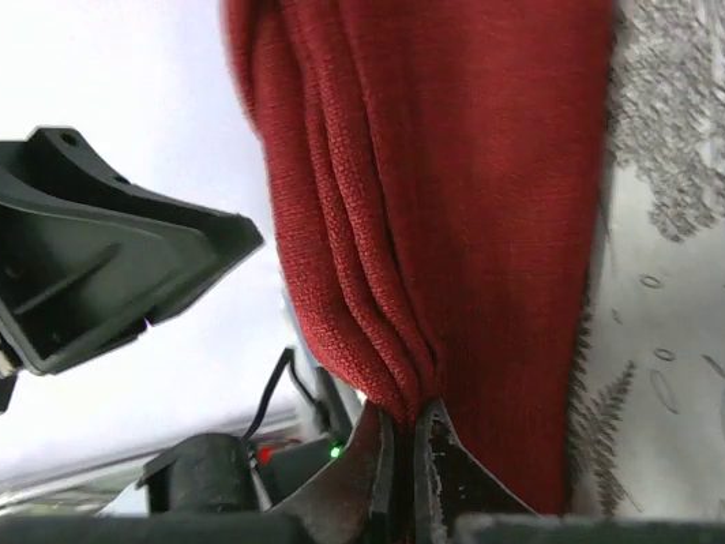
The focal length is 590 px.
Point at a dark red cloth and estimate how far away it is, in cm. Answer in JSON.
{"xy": [423, 101], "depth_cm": 12.5}
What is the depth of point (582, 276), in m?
0.141
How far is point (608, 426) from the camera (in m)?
0.147
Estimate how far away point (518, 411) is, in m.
0.151
